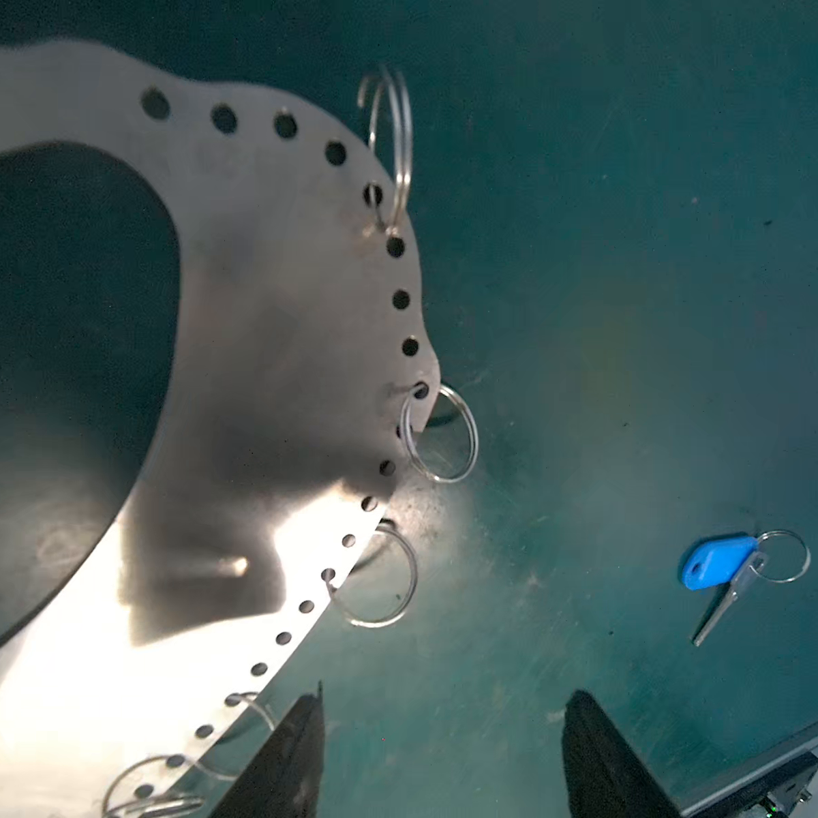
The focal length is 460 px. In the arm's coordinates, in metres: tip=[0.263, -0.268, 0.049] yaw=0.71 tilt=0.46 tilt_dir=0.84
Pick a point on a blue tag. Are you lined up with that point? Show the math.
Blue tag: at (716, 557)
Where the gripper would land: (371, 598)
Error right in the image ≈ 0.153 m
Error up in the image ≈ -0.032 m (measured in the arm's xy plane; from this camera angle, the point appears above the landing spot)
Image right, in the arm's axes = (cos(yaw), sin(yaw)) = (cos(0.71), sin(0.71)) = (0.758, 0.652)
Image up, in the arm's axes = (-sin(yaw), cos(yaw)) = (-0.652, 0.758)
Move = error right × image right + error up × image up = 0.153 × (0.758, 0.652) + (-0.032) × (-0.652, 0.758) = (0.137, 0.075) m
New position = tip + move = (0.263, -0.268) + (0.137, 0.075) = (0.400, -0.193) m
Distance to move = √(0.137² + 0.075²) = 0.156 m
Lined up (within 0.02 m)? 0.156 ≥ 0.02, so no
